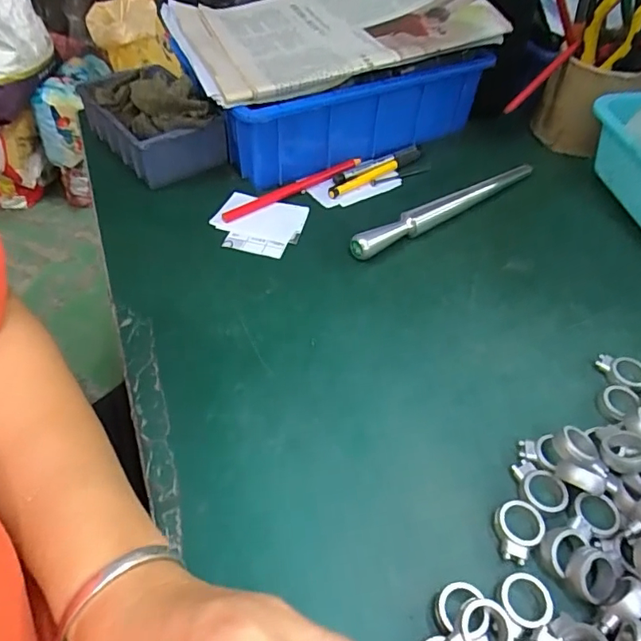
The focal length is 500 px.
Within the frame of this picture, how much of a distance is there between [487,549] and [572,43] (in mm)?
477

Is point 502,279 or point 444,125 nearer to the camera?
point 502,279

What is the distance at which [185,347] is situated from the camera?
1.221 ft

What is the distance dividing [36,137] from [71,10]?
0.763m

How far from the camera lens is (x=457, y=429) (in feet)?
1.083

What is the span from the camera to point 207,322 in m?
0.386

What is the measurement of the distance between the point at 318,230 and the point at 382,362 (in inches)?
6.27

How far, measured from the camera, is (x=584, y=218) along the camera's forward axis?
0.480 meters

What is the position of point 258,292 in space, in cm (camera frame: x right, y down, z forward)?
(-5.1, -2.3, 40.3)

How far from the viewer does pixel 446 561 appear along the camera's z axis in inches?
10.74

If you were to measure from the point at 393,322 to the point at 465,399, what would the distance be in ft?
0.264

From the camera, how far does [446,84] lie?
0.502 metres

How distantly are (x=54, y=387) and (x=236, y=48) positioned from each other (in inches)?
15.95

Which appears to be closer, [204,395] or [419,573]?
[419,573]

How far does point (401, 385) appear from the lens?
13.75 inches

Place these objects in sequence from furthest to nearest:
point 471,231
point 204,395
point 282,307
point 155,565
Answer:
point 471,231 → point 282,307 → point 204,395 → point 155,565

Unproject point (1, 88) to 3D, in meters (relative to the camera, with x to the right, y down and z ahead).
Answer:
(-1.037, -0.755, 1.623)

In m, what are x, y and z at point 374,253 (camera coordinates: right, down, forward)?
(0.047, -0.058, 0.429)

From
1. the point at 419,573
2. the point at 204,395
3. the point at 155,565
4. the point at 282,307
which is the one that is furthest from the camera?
the point at 282,307

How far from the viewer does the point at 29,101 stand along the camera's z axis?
1.717 m

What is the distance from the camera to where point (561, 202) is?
0.495 m

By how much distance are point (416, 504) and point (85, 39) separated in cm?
260.1
